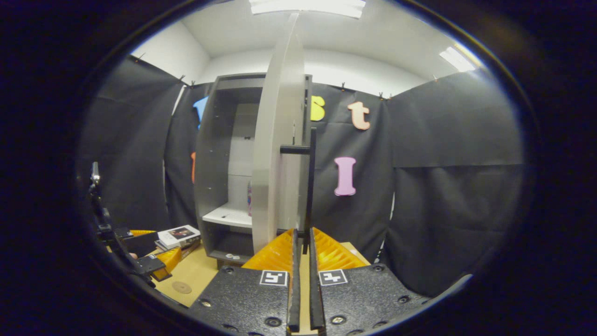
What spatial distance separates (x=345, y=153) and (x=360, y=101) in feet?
1.904

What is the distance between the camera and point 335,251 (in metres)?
0.087

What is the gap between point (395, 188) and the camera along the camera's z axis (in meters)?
1.025

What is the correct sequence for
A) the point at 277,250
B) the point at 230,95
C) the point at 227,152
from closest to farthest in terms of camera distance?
the point at 277,250 → the point at 230,95 → the point at 227,152

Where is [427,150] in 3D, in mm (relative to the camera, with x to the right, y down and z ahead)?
(870, -158, 730)

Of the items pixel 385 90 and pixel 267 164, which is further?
pixel 385 90

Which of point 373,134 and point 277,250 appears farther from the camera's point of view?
point 373,134

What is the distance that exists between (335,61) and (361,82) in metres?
0.402

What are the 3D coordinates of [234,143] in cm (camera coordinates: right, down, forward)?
(-33.2, -16.0, 70.9)

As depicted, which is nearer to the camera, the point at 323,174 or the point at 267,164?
the point at 267,164

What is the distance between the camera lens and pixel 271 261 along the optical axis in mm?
77

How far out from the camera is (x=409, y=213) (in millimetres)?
849

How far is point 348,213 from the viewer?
1.057 m

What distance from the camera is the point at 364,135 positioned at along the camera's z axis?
3.594 ft

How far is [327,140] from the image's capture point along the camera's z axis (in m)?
1.081

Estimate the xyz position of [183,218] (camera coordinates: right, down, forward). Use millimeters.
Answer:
(-894, 412, 843)

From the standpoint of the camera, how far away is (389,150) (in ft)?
3.515

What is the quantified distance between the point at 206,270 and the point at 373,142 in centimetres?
145.7

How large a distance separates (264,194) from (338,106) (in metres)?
1.240

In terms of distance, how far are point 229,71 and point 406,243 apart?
235.0 cm

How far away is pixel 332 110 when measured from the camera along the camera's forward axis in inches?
43.68

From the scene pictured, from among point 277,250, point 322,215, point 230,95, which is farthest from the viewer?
point 322,215

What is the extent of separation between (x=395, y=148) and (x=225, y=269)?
4.298 feet
